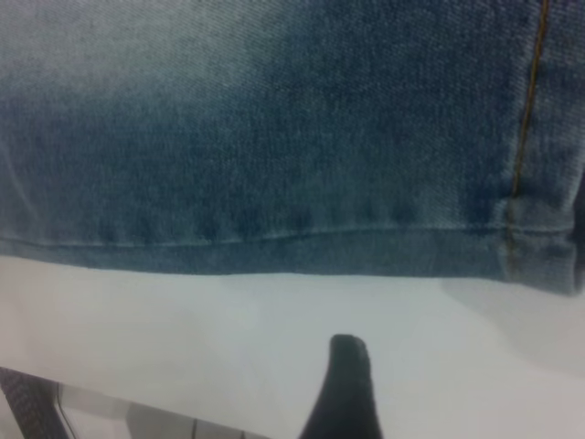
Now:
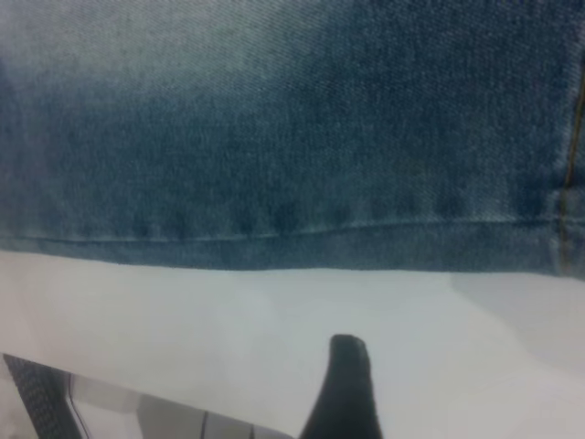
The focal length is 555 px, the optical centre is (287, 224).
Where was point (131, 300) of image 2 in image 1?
[99, 303]
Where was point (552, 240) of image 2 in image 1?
[500, 247]
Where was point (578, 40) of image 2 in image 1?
[523, 54]
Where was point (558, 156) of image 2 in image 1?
[505, 166]
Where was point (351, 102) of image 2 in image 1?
[310, 111]
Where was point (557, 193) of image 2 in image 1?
[504, 202]
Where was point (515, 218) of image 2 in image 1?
[466, 225]
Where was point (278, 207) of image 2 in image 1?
[241, 212]
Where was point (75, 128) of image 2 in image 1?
[40, 132]
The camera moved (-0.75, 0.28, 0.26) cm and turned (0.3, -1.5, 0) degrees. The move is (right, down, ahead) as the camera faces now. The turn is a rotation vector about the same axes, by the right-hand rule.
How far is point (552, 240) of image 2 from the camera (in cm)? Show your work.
In image 1: (500, 247)
Lens distortion: small
Corrected for the turn = (500, 247) rotated by (-0.3, 1.5, 0) degrees = (517, 250)
Disparity in x = 517 - 552 = -35 px
Pixels from centre = 517 - 287 = 230 px
Depth = (focal length * move right - pixels from centre * move ahead) / disparity = (555 * (-0.75) - 230 * 0.26) / (-35) = (-416.25 - 59.8) / (-35) = -476.05 / (-35) = 13.6 cm
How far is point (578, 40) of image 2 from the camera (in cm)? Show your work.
In image 1: (523, 54)
Lens distortion: small
Corrected for the turn = (523, 54) rotated by (-0.3, 1.5, 0) degrees = (540, 55)
Disparity in x = 540 - 578 = -38 px
Pixels from centre = 540 - 287 = 253 px
Depth = (focal length * move right - pixels from centre * move ahead) / disparity = (555 * (-0.75) - 253 * 0.26) / (-38) = (-416.25 - 65.78) / (-38) = -482.03 / (-38) = 12.7 cm
